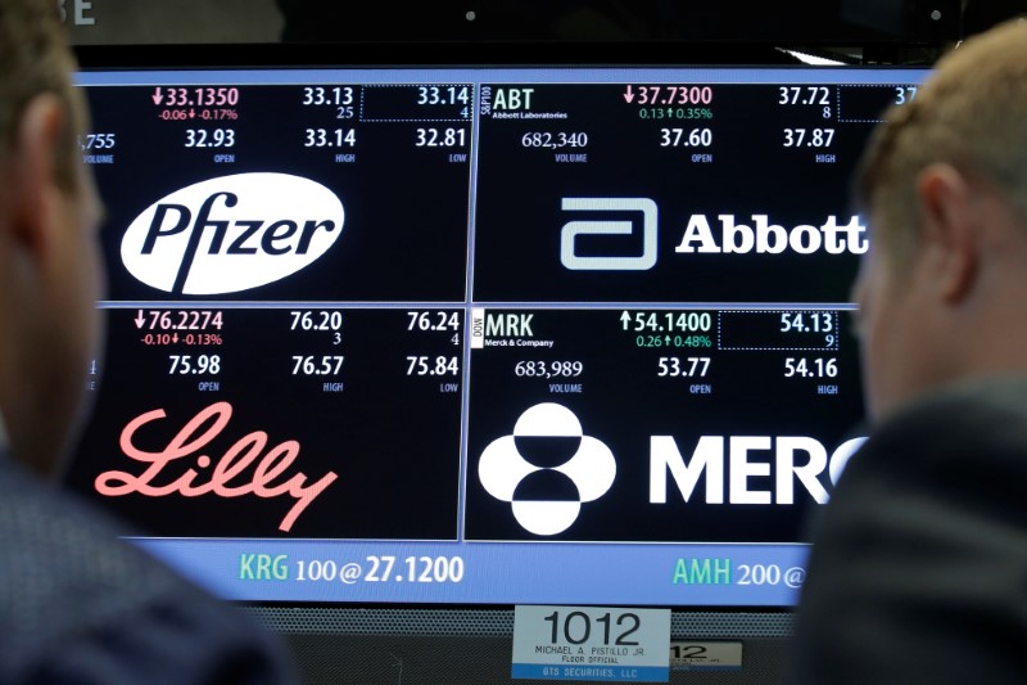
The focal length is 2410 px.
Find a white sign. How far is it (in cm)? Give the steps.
Pixel: (591, 644)
Opposite edges: (514, 641), (666, 645)
Apparent size = sqrt((666 - 514)^2 + (645 - 641)^2) = 152 px
Physical size ≈ 8.8 cm
Distance = focal length * physical size / apparent size = 2410 * 8.8 / 152 = 139.5 cm
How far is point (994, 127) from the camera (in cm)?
92.7
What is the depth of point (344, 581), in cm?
140.7
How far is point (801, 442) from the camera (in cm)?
140.5
